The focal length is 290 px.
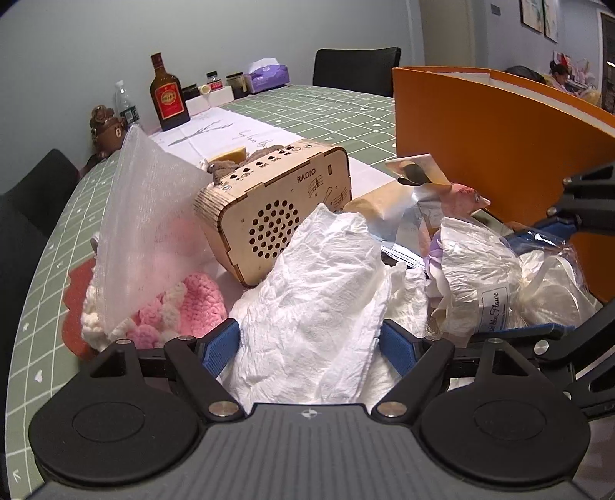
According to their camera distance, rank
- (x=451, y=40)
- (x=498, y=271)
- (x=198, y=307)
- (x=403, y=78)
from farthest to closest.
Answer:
(x=451, y=40) > (x=403, y=78) > (x=198, y=307) > (x=498, y=271)

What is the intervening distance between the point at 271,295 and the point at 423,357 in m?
0.083

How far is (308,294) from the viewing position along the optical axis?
140 millimetres

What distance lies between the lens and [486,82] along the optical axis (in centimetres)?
31.9

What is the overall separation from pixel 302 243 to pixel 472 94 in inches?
7.78

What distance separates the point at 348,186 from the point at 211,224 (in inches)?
4.54

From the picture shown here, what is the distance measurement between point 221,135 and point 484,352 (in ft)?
1.931

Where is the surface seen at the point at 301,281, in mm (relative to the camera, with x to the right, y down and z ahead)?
(-4, 12, 143)

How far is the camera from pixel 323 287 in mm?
140

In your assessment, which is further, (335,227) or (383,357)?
(335,227)

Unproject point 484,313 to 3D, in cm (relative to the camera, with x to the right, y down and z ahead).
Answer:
(8.2, 2.6, 11.6)

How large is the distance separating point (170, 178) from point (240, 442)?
136 mm

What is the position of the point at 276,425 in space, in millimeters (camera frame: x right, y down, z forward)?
(-7, 37, 55)

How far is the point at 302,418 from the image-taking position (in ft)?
0.188

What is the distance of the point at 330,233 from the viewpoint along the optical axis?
5.99 inches

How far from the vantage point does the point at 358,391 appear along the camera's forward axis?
117mm

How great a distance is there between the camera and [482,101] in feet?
0.600

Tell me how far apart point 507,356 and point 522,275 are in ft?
0.215

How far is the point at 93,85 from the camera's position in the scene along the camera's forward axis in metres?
0.631

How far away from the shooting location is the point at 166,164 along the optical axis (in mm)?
131

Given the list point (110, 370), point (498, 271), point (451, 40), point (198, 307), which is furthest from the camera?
point (451, 40)

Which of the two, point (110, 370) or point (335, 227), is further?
point (335, 227)

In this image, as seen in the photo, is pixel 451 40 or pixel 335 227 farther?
pixel 451 40
